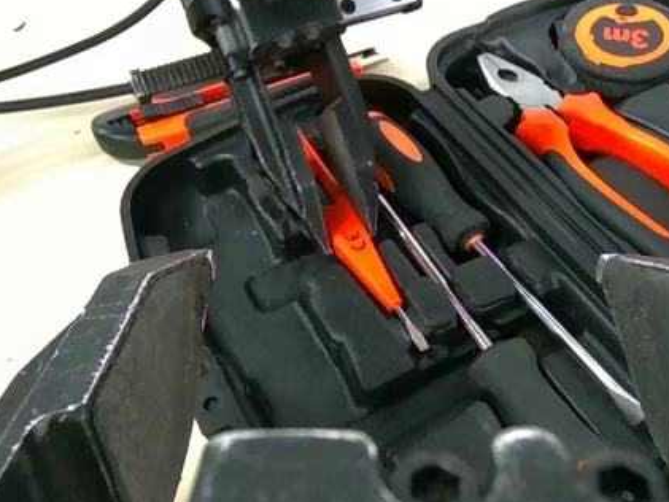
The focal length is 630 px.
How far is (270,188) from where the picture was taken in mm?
256

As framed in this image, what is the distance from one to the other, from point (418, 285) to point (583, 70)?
5.41 inches

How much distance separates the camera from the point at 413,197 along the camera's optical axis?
25.1 centimetres

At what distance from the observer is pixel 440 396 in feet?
0.689

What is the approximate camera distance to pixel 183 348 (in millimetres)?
88

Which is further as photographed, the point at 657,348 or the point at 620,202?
the point at 620,202

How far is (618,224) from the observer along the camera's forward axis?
22.1cm

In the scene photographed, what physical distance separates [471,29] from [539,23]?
0.035 meters

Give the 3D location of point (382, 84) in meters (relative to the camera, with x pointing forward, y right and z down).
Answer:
(0.286, 0.022, -0.076)

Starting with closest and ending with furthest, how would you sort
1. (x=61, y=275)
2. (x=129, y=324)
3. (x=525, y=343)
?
(x=129, y=324), (x=525, y=343), (x=61, y=275)

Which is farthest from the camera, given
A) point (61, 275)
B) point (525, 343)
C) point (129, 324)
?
point (61, 275)

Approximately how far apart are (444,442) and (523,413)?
0.083 ft

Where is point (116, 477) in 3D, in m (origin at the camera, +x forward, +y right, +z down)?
(0.063, -0.022, 0.022)

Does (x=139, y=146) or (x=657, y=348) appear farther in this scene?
(x=139, y=146)

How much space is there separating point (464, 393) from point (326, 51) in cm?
12.9

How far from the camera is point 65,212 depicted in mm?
299

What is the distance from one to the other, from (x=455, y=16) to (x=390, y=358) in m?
0.225

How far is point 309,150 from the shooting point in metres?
0.265

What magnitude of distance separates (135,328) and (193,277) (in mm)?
28

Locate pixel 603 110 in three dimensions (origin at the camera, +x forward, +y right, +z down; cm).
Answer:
(25.6, 11.2, -5.9)

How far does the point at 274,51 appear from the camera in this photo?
0.216 metres

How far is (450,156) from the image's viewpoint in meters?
0.260

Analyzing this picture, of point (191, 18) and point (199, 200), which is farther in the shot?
point (199, 200)
